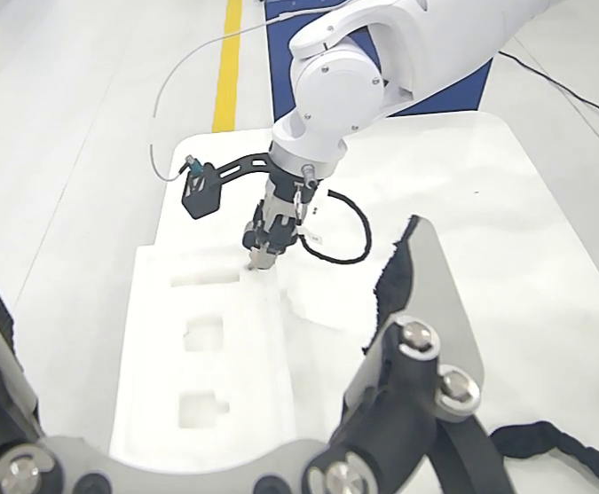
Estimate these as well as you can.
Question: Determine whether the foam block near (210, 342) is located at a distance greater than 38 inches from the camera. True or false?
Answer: False

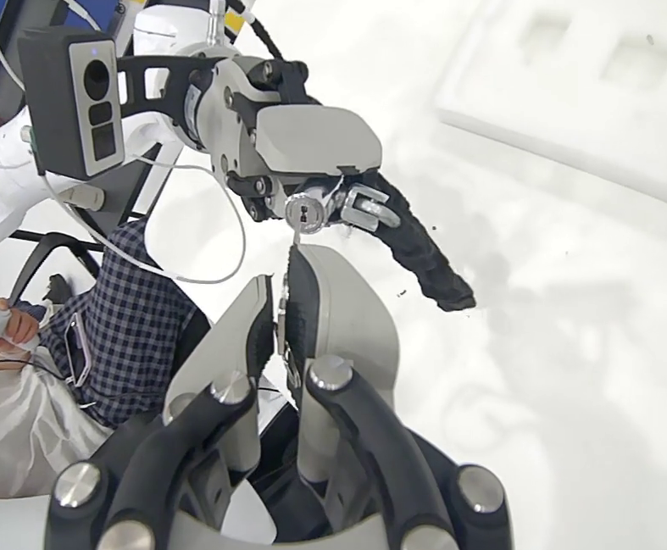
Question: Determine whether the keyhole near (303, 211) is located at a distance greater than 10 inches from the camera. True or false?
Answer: False

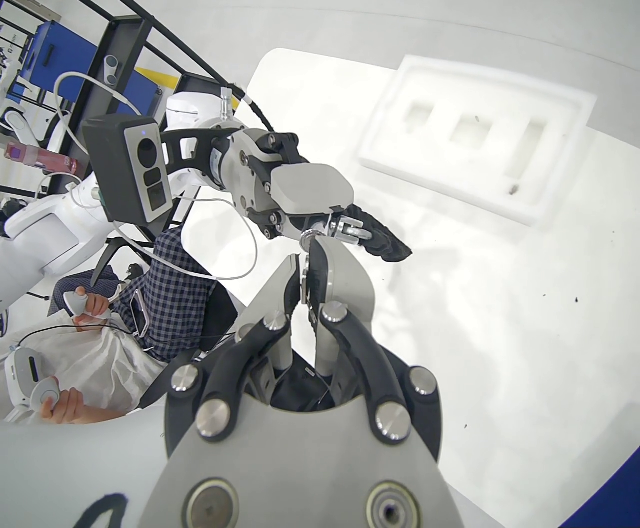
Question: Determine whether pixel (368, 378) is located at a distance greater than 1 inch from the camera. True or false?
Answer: True

